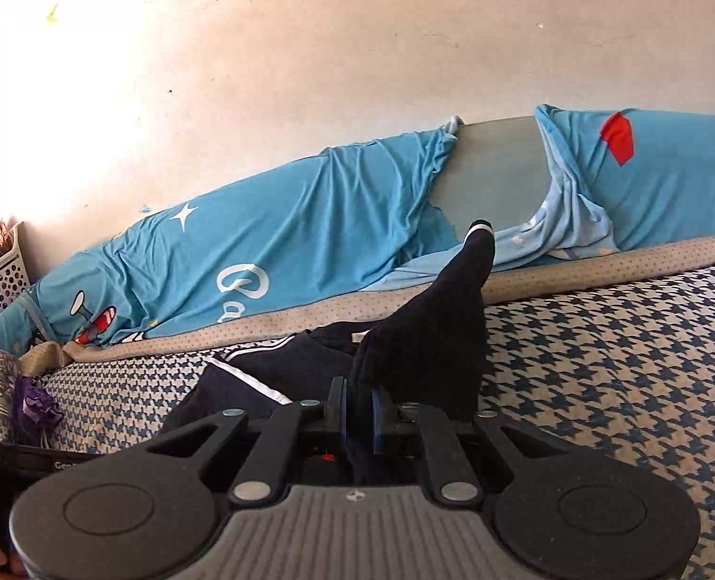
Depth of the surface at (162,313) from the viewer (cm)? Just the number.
47.3
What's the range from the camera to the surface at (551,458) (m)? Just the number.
0.059
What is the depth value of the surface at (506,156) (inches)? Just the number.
13.0
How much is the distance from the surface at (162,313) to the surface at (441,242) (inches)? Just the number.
15.9
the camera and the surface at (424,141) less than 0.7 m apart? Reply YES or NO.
YES.
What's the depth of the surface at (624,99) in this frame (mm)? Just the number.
321
